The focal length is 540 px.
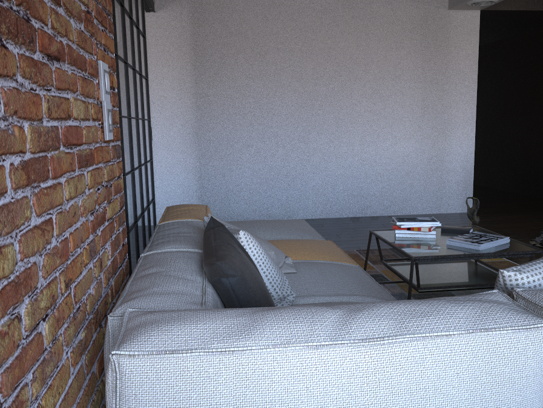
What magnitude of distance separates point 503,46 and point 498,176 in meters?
2.09

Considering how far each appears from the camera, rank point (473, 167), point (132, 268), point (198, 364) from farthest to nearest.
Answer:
point (473, 167), point (132, 268), point (198, 364)

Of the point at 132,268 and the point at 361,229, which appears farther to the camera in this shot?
the point at 361,229

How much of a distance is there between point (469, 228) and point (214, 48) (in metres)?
3.77

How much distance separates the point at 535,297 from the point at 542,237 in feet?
12.6

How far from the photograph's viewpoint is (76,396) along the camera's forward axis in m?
1.31

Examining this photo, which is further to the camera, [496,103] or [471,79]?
[496,103]

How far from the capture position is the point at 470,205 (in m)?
6.70

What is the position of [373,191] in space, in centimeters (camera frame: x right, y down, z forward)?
(124, -15, 652)

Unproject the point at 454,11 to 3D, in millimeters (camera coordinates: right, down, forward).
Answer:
(2157, -2255, 6335)

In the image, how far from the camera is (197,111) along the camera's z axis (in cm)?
615

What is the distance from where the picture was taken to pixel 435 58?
6386mm

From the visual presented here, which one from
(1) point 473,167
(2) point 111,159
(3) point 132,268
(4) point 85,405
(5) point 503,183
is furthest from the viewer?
(5) point 503,183

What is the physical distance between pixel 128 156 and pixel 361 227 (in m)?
3.01

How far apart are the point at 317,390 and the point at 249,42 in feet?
17.8

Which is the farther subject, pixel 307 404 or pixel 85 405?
pixel 85 405

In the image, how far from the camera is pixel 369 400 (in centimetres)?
118

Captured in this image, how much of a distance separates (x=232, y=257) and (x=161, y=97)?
4.67m

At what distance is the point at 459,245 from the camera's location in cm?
307

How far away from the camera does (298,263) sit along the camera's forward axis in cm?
273

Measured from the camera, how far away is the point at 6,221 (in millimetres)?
909

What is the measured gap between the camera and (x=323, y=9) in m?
6.15

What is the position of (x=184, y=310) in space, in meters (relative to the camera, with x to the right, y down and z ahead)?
(-0.21, 0.26, 1.31)
